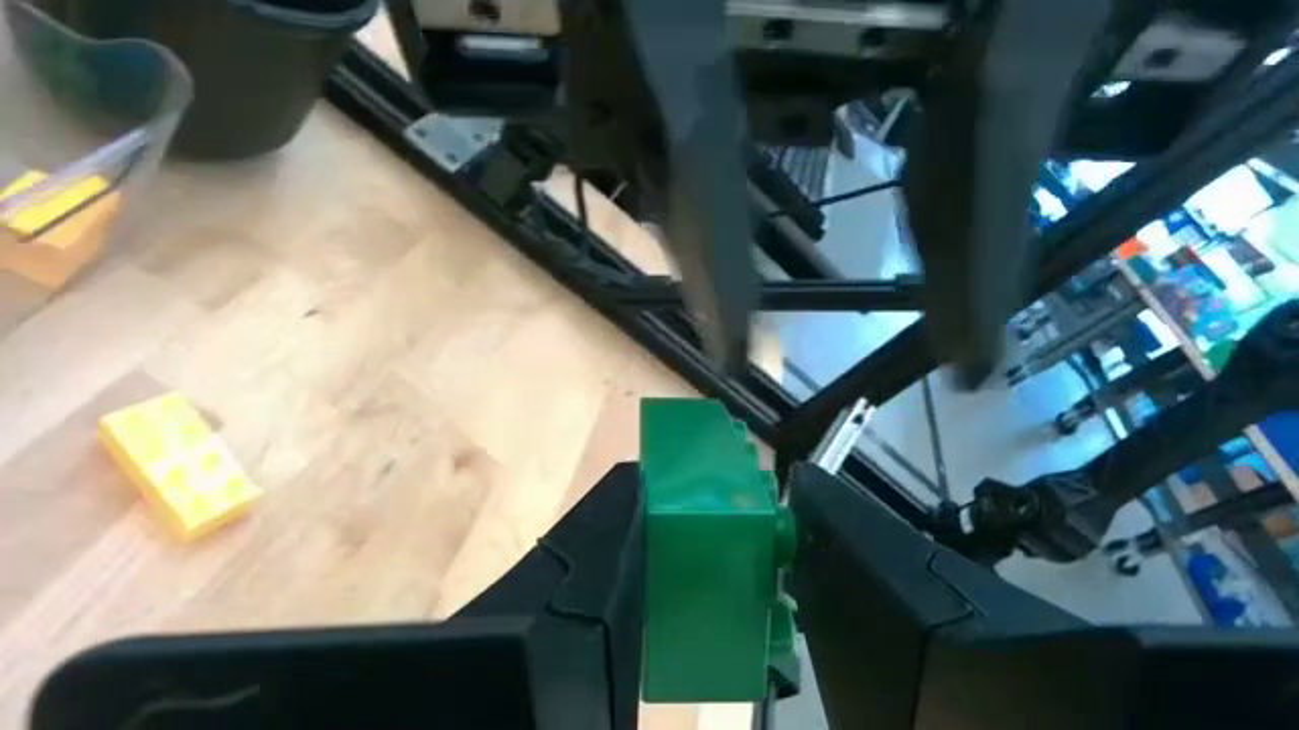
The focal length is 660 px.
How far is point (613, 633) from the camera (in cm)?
6.4
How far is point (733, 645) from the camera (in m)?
0.095
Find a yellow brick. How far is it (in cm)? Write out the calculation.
Pixel: (169, 453)
Edges: (132, 406), (226, 521)
Size in pixels = sqrt((226 - 132)^2 + (521 - 406)^2) = 149 px
Actual size: about 6.8 cm
Distance = focal length * actual size / size in pixels = 660 * 6.8 / 149 = 30.1 cm
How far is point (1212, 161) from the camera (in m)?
0.431
